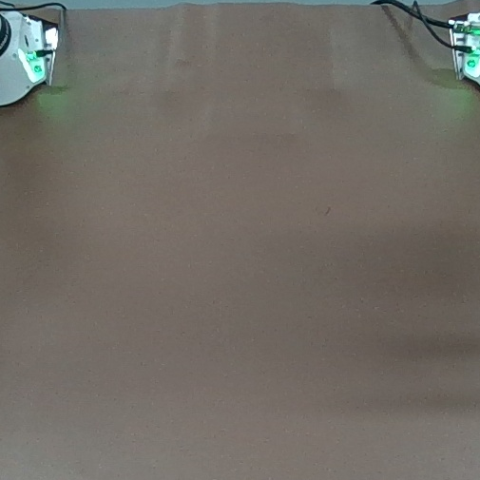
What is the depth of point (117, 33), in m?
1.356
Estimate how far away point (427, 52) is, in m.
1.331
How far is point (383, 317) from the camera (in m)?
1.117
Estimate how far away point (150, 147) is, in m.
1.256
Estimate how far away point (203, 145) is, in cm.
124.5
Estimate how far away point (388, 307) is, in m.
1.125
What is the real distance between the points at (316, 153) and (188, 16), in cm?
43.0
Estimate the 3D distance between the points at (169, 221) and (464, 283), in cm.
55.9
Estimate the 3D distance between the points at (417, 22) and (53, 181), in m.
0.837
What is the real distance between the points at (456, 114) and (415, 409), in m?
0.610
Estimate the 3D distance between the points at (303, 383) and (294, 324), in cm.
10.9
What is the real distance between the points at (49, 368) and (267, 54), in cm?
77.4
